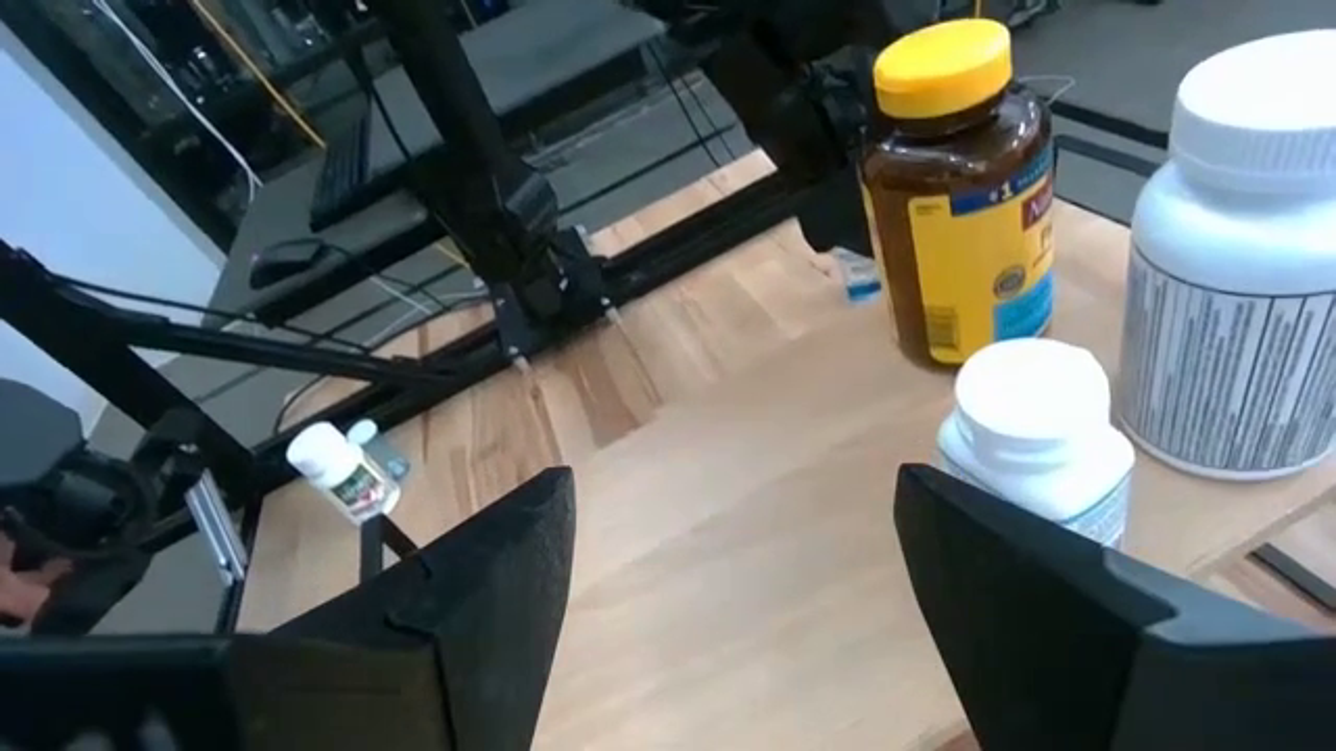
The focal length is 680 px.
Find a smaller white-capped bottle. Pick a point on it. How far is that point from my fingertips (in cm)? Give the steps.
Where the fingertips would meet: at (746, 491), depth ≈ 10.9 cm
Smaller white-capped bottle: at (1032, 445), depth ≈ 18.0 cm
Ahead = object depth - fingertip depth = 18.0 - 10.9 = 7.1 cm
Right of the fingertips ≈ 8.3 cm
Down from the fingertips ≈ 0.0 cm
Distance = √(ahead² + right² + down²) = √(7.1² + 8.3² + 0.0²) = 10.9 cm
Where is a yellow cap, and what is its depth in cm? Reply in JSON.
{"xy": [944, 69], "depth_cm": 22.7}
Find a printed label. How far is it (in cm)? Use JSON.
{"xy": [1226, 378], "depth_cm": 20.0}
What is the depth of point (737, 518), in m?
0.293
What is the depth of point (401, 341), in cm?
83.6
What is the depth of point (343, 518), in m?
0.631
